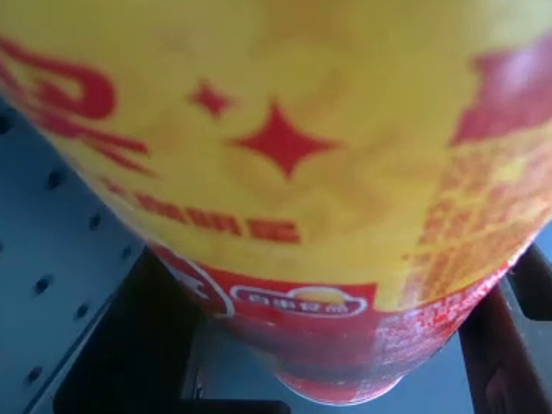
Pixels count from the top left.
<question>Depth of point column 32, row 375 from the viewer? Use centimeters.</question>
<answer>around 18.0 centimeters</answer>
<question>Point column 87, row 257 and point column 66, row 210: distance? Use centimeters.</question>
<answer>around 2.4 centimeters</answer>
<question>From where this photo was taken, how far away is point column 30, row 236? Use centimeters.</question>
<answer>around 15.1 centimeters</answer>
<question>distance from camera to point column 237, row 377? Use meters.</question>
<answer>around 0.223 meters</answer>
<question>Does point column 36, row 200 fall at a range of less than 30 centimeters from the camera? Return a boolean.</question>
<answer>true</answer>
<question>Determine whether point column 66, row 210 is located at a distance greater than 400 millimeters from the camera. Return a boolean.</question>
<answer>false</answer>
